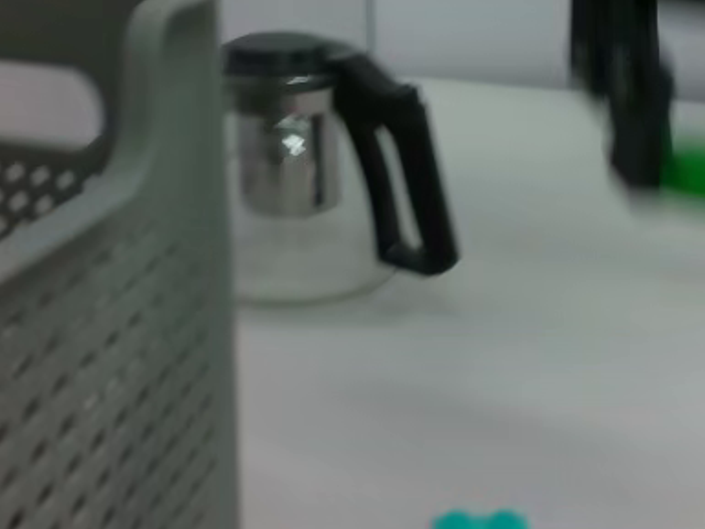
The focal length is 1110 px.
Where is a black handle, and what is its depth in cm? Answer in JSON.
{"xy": [374, 101], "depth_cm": 49.4}
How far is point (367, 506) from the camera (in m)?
0.388
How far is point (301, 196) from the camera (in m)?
0.532
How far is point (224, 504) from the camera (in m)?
0.323
